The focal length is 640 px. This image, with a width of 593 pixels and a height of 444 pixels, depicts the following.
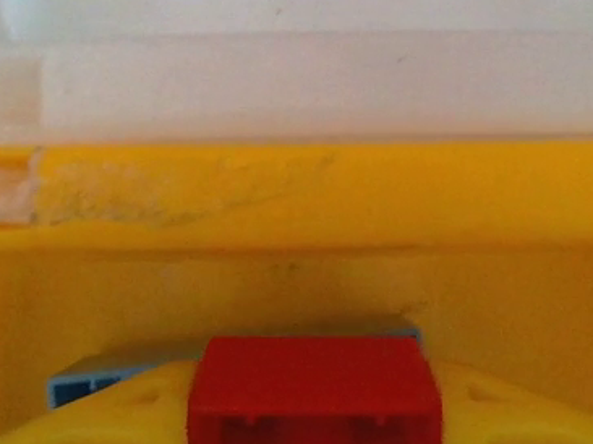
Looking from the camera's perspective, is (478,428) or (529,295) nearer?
(478,428)

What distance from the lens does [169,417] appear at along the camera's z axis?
7.7 cm

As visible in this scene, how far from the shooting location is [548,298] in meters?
0.134

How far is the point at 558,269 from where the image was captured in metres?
0.134

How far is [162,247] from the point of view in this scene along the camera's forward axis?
0.193ft

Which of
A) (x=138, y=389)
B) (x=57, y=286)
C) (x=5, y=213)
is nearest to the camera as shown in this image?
(x=5, y=213)

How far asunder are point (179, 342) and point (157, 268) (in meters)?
0.016

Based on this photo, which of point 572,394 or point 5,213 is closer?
point 5,213

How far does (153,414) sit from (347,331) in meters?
0.060

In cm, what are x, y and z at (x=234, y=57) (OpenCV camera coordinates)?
(-0.6, -1.6, 6.0)

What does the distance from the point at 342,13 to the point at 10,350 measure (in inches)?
3.94

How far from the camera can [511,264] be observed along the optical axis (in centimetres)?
13.3

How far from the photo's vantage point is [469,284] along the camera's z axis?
0.133m

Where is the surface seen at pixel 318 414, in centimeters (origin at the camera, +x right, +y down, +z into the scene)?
(0.2, 2.1, 7.1)

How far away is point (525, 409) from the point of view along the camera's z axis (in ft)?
0.252

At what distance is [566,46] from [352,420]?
0.152 feet

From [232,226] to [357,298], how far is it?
7.8 centimetres

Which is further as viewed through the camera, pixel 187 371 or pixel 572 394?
pixel 572 394

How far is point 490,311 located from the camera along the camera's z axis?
0.438 feet

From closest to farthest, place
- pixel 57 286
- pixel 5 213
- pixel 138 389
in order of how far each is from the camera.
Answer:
1. pixel 5 213
2. pixel 138 389
3. pixel 57 286

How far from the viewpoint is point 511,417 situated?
7.5 cm

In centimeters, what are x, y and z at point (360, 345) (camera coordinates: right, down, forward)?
(0.8, 1.6, 8.2)
